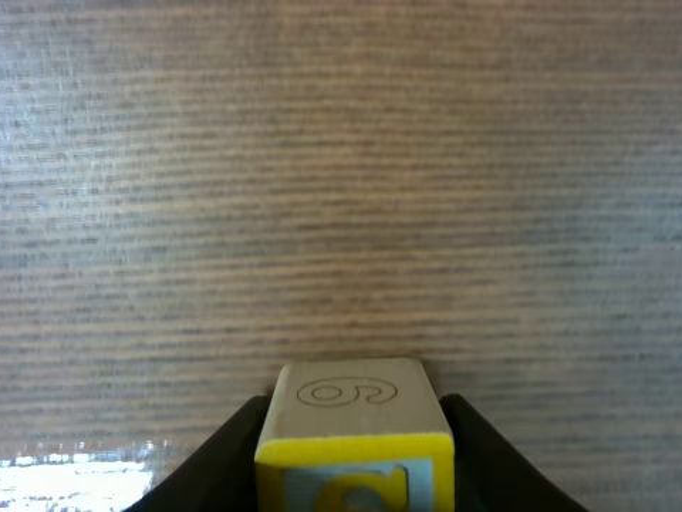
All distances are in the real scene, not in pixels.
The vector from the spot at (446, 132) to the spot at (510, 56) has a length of 20mm.
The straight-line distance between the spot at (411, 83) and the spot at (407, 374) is 58mm.
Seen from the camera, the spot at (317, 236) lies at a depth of 96mm.
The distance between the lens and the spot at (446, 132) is 94mm.
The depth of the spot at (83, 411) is 102mm.
